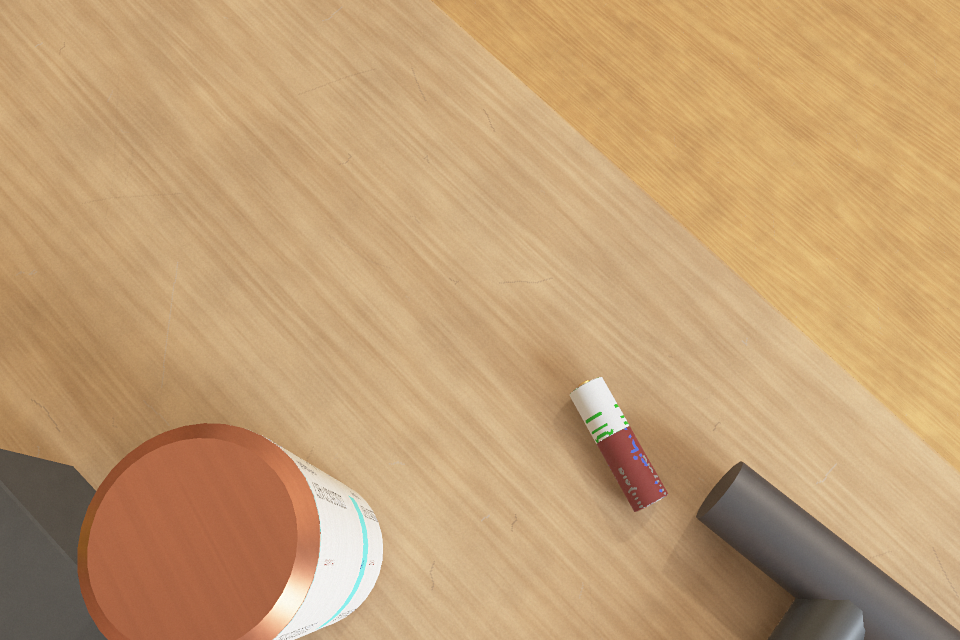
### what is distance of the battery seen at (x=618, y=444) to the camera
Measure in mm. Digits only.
303

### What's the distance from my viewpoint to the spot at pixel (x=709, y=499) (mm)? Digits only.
302

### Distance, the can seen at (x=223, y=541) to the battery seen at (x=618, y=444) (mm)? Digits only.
165

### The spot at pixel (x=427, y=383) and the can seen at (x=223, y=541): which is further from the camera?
spot at pixel (x=427, y=383)

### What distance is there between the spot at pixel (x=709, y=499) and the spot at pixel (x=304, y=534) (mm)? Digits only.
175

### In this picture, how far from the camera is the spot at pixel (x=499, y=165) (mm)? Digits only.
350

